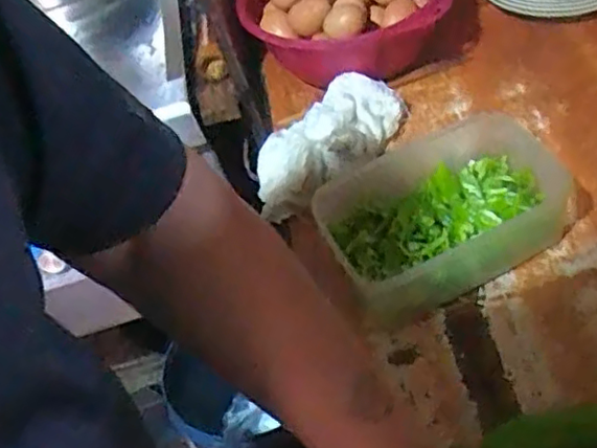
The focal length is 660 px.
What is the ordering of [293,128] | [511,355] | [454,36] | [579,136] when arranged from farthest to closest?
[454,36]
[293,128]
[579,136]
[511,355]

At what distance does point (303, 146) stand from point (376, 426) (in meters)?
0.43

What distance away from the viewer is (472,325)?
1.887 feet

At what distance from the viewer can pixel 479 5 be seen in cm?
89.6

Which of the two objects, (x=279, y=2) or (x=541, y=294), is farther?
(x=279, y=2)

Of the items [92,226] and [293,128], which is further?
[293,128]

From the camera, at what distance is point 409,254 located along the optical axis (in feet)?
1.95

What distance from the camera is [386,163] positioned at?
68.8 centimetres

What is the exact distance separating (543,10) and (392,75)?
211 millimetres

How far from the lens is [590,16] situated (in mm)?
808

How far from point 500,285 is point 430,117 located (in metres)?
0.28

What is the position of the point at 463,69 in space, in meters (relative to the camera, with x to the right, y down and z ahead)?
(0.208, -0.193, 0.805)

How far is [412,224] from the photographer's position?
2.020 feet

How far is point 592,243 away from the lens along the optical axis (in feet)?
1.94

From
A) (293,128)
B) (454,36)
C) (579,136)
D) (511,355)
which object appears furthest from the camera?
(454,36)

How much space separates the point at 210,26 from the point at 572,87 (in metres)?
0.48

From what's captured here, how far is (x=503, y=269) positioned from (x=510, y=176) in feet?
0.32

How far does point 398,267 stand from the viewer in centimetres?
57.8

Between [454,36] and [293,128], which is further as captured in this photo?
[454,36]

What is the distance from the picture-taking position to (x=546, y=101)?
72.9 cm

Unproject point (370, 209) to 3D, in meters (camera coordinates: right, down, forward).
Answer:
(0.073, -0.014, 0.648)

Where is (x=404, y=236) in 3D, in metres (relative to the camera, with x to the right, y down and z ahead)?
(0.101, 0.011, 0.611)

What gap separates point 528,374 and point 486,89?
0.38m
